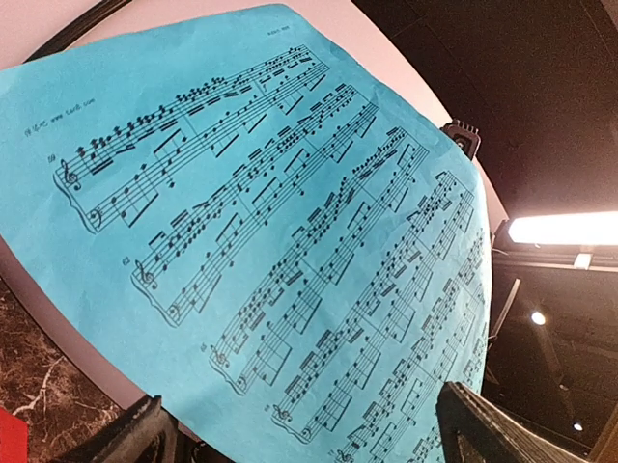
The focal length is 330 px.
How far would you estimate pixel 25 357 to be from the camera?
33.3 centimetres

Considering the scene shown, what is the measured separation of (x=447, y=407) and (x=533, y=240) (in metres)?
0.621

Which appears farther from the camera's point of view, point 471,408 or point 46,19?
point 46,19

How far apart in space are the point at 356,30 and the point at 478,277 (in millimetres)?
713

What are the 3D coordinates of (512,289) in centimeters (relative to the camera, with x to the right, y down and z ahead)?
(43.1, 11.6, 57.4)

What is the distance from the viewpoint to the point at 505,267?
2.055 feet

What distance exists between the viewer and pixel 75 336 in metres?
0.499

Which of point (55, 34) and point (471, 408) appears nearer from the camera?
point (471, 408)

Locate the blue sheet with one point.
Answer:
(270, 222)

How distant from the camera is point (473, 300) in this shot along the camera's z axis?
157 millimetres

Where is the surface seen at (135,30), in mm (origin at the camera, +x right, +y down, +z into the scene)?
(-345, -424, 545)

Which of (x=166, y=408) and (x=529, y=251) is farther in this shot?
(x=529, y=251)

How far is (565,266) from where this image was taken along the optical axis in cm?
47.1

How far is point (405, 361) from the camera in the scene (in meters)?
0.132

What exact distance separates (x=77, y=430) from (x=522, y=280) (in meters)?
0.820

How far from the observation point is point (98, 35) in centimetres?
52.0

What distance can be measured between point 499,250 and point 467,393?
27.99 inches

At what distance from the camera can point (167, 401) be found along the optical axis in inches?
3.54
